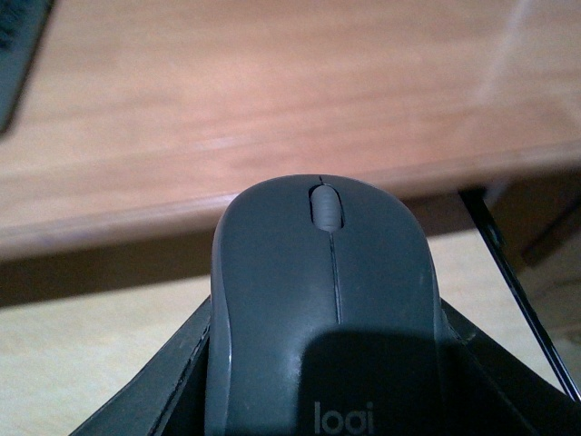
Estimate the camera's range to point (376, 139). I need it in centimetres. ~21.9cm
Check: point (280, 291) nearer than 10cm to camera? yes
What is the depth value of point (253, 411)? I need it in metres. ~0.066m
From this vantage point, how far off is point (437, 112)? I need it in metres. ~0.231m
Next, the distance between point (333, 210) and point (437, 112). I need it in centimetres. ~17.8cm
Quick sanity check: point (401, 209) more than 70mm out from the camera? yes
